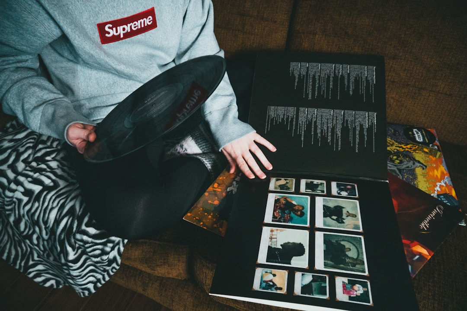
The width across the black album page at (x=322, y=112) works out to thirty centimetres.
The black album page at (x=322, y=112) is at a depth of seventy-four centimetres.
